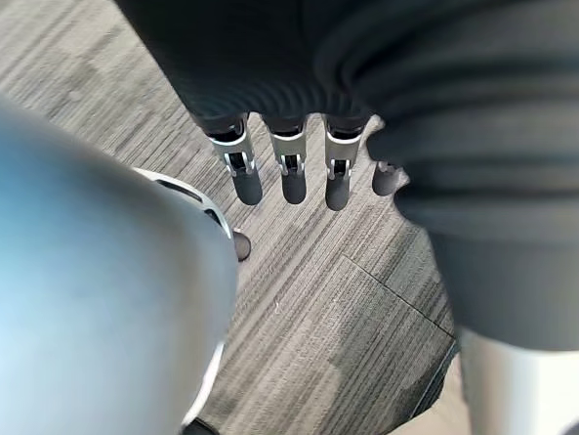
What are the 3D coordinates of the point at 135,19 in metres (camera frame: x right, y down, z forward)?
(-0.034, -0.043, 0.067)

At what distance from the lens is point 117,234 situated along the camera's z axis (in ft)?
0.356

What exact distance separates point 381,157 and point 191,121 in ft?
1.707

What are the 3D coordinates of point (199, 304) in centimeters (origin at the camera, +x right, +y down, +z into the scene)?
(-4.4, 4.3, 14.6)

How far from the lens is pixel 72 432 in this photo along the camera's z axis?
0.291ft

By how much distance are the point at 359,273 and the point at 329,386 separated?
8.43 inches

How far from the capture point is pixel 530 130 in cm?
4.4

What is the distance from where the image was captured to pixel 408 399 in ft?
1.763

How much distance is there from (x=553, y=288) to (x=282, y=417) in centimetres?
58.8

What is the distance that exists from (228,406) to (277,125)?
0.541m

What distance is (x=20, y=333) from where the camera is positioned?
80 millimetres

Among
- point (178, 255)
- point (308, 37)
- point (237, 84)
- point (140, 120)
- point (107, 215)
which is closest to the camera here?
point (308, 37)

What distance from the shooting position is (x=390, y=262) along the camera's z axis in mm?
563

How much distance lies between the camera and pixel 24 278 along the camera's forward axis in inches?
3.27

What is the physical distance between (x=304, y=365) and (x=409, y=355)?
202 mm

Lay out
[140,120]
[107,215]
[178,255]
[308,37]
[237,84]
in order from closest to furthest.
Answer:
1. [308,37]
2. [237,84]
3. [107,215]
4. [178,255]
5. [140,120]

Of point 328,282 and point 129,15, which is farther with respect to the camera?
point 328,282

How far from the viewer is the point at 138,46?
52.1 centimetres

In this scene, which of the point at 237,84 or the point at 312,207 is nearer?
the point at 237,84

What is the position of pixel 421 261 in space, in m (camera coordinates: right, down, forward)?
(0.258, 0.086, 0.567)

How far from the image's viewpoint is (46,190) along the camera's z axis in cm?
9.5

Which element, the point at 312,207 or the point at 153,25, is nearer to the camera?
the point at 153,25

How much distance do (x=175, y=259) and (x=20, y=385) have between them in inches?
2.46
